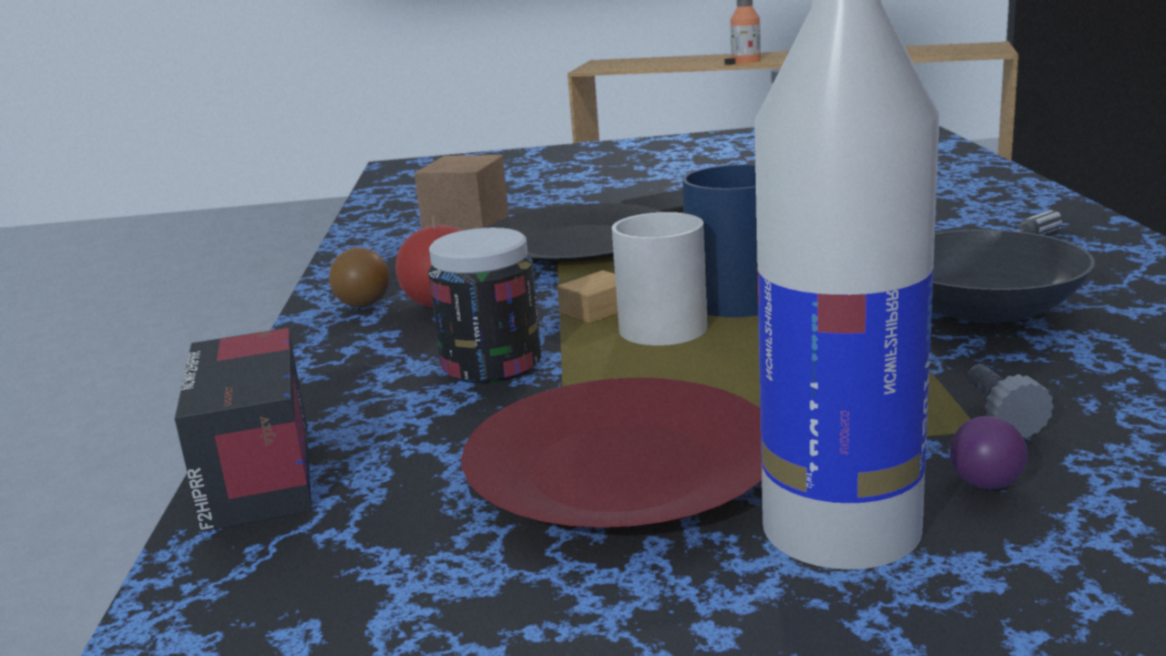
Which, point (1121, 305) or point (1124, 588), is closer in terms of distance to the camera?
point (1124, 588)

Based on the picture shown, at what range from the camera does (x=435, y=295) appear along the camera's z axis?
829 millimetres

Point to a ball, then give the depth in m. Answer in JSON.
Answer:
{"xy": [988, 452], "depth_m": 0.617}

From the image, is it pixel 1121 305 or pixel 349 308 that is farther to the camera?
pixel 349 308

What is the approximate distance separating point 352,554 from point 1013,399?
41.7 centimetres

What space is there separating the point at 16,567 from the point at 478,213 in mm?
1767

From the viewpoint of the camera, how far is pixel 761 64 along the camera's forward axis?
198.8 centimetres

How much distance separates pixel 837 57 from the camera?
0.498m

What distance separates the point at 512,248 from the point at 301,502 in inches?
9.89

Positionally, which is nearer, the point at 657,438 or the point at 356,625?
the point at 356,625

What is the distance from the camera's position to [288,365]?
27.46 inches

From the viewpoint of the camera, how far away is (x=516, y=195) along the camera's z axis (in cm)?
140.0

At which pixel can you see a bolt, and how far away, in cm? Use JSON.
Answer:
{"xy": [1014, 399], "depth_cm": 68.3}

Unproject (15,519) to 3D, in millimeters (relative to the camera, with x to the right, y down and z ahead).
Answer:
(-1354, 457, 2584)

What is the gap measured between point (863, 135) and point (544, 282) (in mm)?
593

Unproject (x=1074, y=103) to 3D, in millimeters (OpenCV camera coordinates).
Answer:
(1224, -559, 2700)

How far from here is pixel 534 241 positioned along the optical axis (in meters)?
1.179

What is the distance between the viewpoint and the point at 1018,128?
271.4 centimetres

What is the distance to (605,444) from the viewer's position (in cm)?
72.2
